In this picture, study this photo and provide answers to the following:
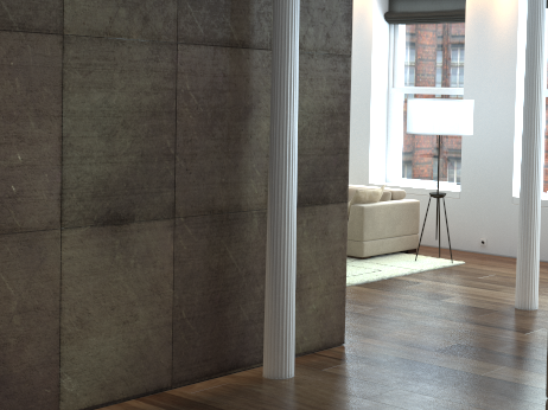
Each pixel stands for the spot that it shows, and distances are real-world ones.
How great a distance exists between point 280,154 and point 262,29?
82 cm

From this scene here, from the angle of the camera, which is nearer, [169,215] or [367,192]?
[169,215]

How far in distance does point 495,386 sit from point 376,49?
7.03 metres

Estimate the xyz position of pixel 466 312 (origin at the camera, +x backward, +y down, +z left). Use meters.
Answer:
(-8.48, 0.87, -1.56)

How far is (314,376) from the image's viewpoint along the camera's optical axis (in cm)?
655

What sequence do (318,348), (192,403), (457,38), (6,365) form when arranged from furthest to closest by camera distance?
(457,38), (318,348), (192,403), (6,365)

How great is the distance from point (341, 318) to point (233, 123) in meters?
1.71

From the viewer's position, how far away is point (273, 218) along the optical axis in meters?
6.41

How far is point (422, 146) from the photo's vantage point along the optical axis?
12572 mm

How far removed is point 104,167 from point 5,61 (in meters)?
0.81

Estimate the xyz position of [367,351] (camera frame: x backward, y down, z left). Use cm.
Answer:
(-718, 100, -64)

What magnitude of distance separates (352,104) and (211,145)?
6.75m

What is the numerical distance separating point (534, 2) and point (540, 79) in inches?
24.8

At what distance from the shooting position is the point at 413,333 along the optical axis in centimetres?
771

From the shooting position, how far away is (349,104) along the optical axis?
23.5ft

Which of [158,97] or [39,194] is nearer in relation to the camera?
[39,194]

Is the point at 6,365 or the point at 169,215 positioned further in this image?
the point at 169,215

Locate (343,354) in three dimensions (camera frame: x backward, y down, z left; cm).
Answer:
(-709, 100, -47)

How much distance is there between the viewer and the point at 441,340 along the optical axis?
749 centimetres

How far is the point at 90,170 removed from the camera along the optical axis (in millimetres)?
5721

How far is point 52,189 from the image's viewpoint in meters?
5.57

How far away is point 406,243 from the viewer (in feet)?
37.8

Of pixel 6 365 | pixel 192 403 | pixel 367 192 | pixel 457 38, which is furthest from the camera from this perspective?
pixel 457 38
